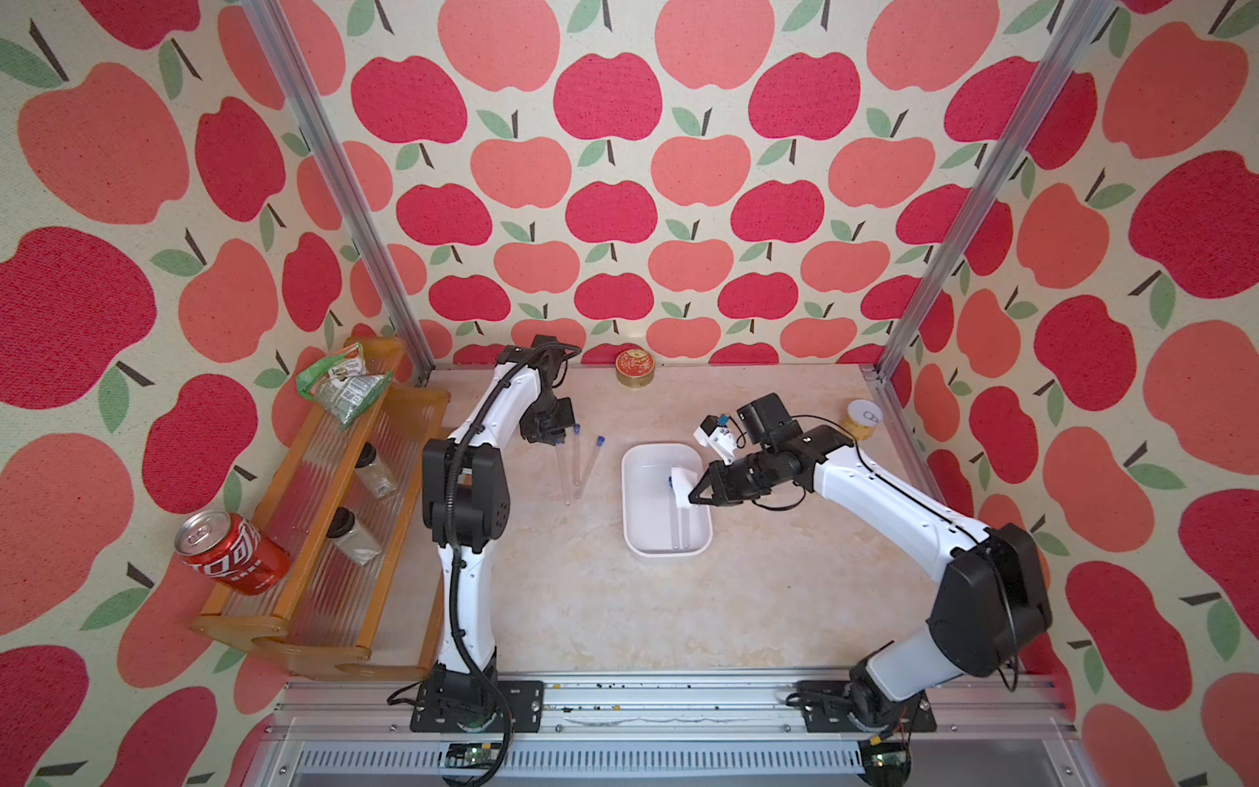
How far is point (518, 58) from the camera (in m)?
0.778
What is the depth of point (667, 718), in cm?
74.8
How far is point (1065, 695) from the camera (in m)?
0.756
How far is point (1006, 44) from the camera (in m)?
0.749
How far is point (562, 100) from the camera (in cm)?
82.7
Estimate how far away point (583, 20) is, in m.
0.745
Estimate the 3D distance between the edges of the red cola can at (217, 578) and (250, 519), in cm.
6.6
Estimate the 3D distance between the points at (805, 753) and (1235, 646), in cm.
51.5
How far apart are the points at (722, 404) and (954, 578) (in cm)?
73.6
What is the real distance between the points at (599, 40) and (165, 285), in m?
0.694
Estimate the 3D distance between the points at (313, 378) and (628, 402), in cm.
64.2
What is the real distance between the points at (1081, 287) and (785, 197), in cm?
49.4
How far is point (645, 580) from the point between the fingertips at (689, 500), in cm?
19.0
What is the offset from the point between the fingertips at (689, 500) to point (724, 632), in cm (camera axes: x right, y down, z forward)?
6.2, 23.2, 1.8
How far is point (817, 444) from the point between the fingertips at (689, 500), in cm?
26.7
